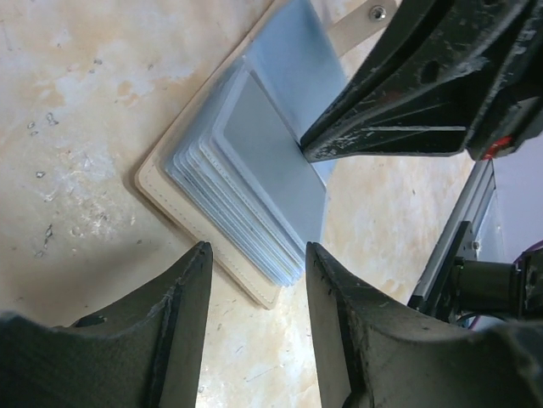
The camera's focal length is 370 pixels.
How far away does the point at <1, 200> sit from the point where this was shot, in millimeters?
About 109 millimeters.
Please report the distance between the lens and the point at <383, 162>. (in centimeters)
Roughly 32.0 centimeters from the viewpoint.
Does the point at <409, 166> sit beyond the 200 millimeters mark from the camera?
Yep.
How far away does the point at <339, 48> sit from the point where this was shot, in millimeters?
Roughly 261 millimeters.
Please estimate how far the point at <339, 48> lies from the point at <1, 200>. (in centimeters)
I get 22.9 centimeters.
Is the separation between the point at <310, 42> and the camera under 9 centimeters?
Nope.
